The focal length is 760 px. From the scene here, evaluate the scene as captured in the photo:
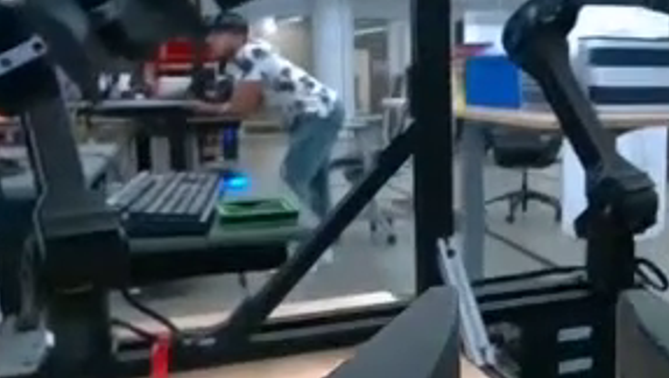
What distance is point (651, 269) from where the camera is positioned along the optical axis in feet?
3.031

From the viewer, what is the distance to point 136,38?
454mm

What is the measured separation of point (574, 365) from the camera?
890 millimetres

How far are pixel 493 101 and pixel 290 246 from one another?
77.92 inches

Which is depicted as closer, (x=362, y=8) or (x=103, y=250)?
(x=103, y=250)

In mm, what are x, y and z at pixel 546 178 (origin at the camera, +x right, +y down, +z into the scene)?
(1694, -84, 5843)

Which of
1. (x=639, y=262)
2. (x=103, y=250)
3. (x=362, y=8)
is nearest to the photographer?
(x=103, y=250)

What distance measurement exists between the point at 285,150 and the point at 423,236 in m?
3.856

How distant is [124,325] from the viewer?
80.5cm

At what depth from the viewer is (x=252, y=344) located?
31.52 inches

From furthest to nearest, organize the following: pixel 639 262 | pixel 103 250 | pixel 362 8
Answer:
1. pixel 362 8
2. pixel 639 262
3. pixel 103 250

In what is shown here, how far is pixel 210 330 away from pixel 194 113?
3395 mm

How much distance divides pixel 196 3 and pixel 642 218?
64.2 centimetres

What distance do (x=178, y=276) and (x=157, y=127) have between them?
3.115m

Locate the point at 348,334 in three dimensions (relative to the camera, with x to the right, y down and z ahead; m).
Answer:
(0.018, 0.159, 0.836)

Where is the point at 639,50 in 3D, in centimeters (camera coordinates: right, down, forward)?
(100.3, -45.9, 235.6)

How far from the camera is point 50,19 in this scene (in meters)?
0.461

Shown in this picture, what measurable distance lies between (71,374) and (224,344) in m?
0.140

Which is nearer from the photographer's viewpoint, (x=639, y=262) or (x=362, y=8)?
(x=639, y=262)

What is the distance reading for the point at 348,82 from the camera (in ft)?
16.775

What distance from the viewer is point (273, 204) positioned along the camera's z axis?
4.117 ft

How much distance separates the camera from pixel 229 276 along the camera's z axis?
115.8 cm
